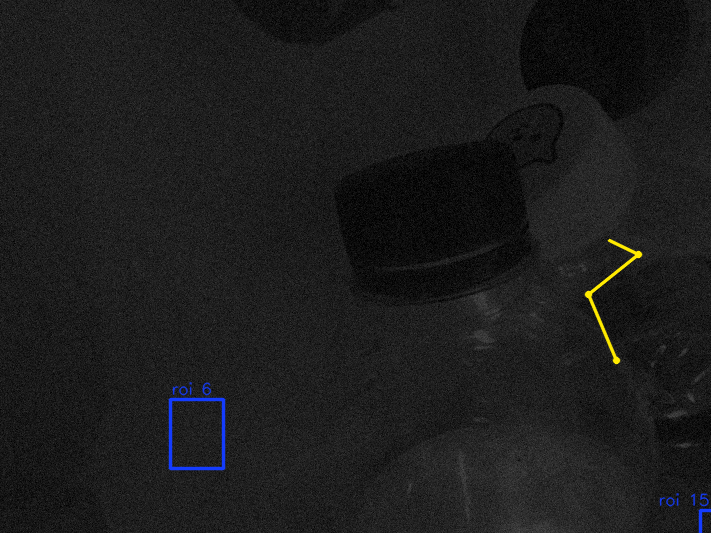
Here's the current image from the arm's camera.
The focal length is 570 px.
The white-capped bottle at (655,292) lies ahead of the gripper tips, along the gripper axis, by 1.9 inches.
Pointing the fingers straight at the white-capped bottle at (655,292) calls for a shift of 2.5 inches to the right and 0.8 inches up.
